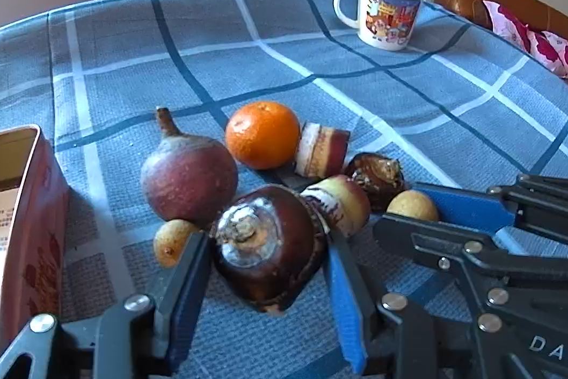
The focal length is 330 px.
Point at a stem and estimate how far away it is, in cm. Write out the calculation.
Position in the image: (166, 123)
Edges: (157, 107), (173, 136)
Size in pixels = √((173 - 157)² + (136 - 107)²) = 33 px
True size ≈ 1.7 cm
Distance = focal length · true size / size in pixels = 330 · 1.7 / 33 = 17.0 cm
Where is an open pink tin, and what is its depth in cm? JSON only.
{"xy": [31, 219], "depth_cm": 12.2}
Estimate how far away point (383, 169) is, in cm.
18.8
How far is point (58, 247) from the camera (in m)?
0.144
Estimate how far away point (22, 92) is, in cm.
25.2
